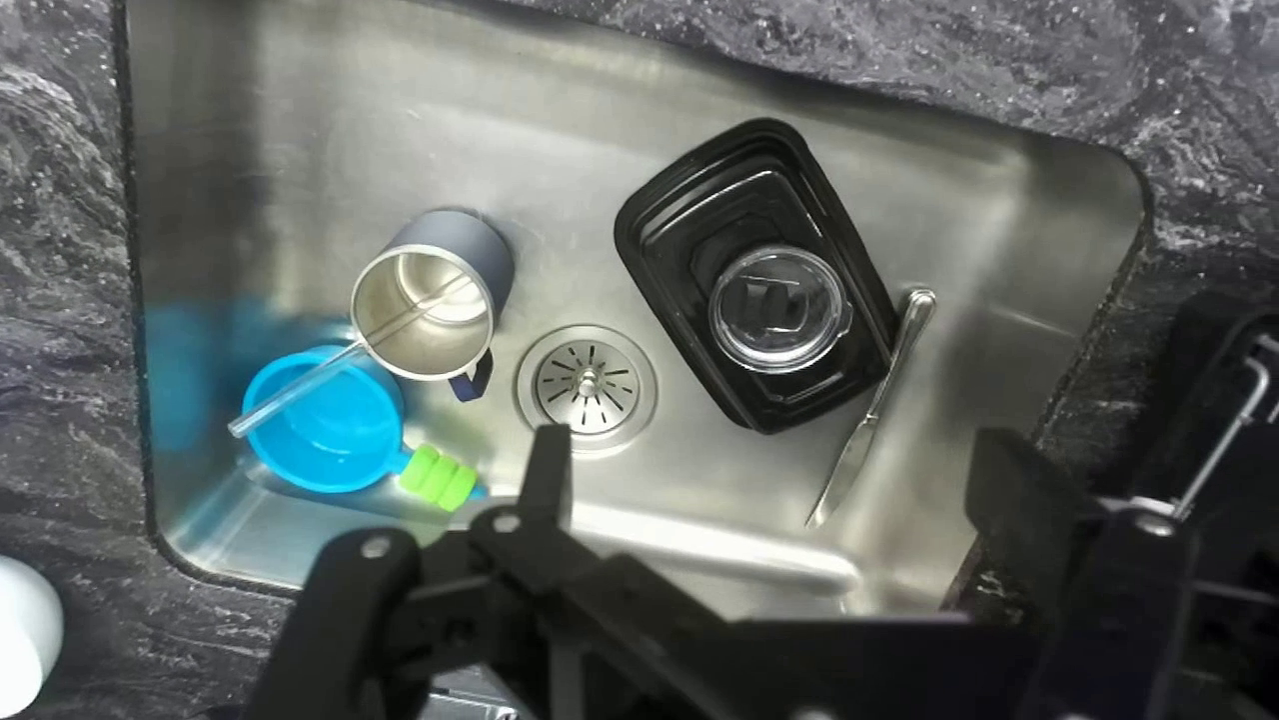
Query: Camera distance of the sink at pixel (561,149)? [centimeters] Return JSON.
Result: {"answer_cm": 51.6}
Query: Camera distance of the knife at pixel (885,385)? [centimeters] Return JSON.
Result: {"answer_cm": 57.0}
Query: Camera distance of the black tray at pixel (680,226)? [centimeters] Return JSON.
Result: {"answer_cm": 49.2}
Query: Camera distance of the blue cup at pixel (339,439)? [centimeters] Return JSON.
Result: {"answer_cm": 59.7}
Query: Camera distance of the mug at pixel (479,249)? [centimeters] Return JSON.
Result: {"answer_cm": 49.5}
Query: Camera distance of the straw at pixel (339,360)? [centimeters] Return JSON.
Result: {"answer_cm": 54.5}
